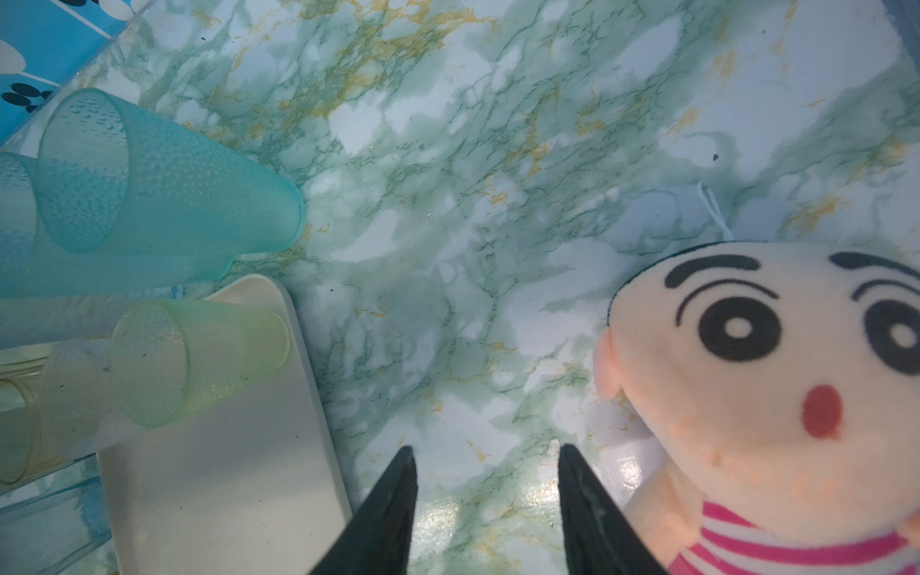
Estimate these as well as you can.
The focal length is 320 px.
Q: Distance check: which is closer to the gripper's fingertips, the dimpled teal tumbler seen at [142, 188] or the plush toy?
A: plush toy
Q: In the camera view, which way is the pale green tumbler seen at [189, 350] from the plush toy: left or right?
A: left
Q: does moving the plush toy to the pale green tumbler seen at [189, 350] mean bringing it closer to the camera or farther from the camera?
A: farther
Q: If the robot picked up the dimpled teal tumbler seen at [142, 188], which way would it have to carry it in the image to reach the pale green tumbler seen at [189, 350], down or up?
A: down
